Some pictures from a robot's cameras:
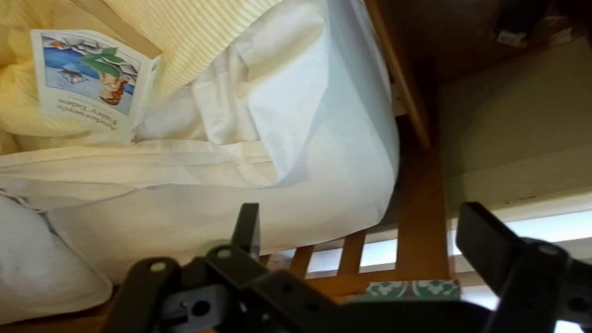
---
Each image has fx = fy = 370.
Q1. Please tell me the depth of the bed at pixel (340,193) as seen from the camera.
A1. About 0.552 meters

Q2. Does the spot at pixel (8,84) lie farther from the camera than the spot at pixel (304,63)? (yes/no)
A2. Yes

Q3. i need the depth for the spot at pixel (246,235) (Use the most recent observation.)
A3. About 0.128 meters

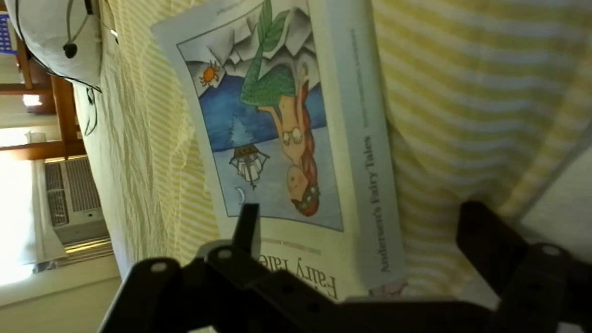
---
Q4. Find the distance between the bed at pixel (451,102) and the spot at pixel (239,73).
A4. About 0.082 meters

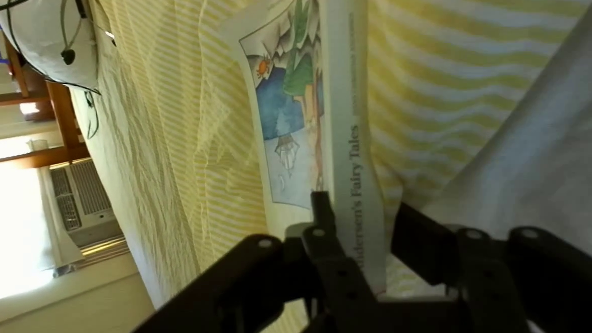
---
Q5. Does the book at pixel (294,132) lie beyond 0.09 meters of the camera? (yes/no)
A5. Yes

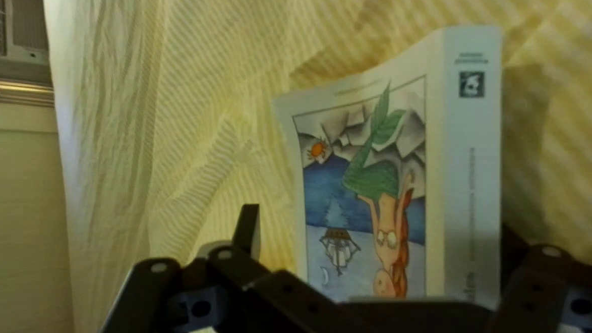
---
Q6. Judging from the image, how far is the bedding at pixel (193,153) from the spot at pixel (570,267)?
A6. About 0.339 meters

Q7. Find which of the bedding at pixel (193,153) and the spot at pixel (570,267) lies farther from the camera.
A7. The bedding at pixel (193,153)

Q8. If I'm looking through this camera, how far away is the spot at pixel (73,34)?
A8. About 1.024 meters

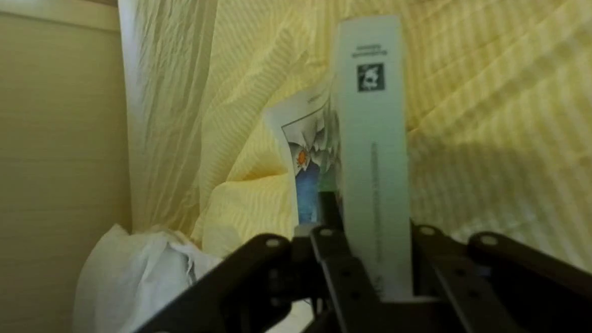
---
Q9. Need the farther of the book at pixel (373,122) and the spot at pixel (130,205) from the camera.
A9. The spot at pixel (130,205)

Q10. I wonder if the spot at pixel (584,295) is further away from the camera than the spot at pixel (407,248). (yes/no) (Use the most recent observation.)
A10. No

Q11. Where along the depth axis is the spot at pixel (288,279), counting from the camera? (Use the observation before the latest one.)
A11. About 0.095 meters

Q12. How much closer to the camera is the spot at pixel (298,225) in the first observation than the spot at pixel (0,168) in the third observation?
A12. 1.102 meters

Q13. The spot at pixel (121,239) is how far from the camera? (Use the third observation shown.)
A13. About 1.612 meters

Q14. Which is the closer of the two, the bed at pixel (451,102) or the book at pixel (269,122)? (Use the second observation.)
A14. The bed

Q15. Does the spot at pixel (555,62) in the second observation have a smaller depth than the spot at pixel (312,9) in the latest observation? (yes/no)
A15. Yes

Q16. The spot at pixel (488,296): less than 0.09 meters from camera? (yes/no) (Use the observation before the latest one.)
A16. No

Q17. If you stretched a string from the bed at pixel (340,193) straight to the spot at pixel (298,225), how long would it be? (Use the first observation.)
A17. About 0.094 meters

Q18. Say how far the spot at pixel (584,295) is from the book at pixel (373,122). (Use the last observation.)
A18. About 0.072 meters

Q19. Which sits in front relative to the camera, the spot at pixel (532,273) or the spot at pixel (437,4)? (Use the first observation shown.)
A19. The spot at pixel (532,273)

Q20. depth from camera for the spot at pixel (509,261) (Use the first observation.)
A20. About 0.125 meters

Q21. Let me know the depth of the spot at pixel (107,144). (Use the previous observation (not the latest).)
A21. About 0.833 meters

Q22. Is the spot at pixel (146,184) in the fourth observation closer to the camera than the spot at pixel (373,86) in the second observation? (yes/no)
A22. No

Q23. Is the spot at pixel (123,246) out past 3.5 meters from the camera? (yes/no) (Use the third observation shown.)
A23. No

